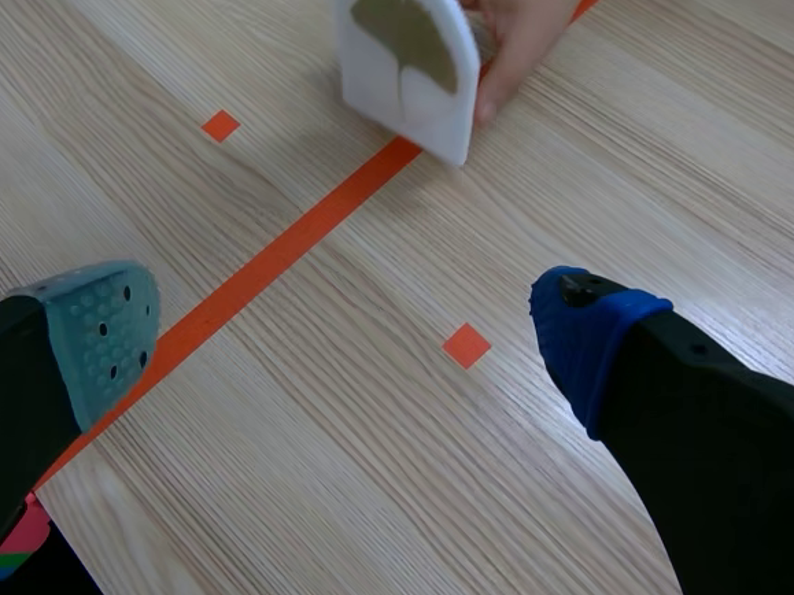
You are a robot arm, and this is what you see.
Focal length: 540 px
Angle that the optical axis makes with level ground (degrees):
69°
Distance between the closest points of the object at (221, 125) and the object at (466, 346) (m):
0.198 m
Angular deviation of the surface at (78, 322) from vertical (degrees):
3°
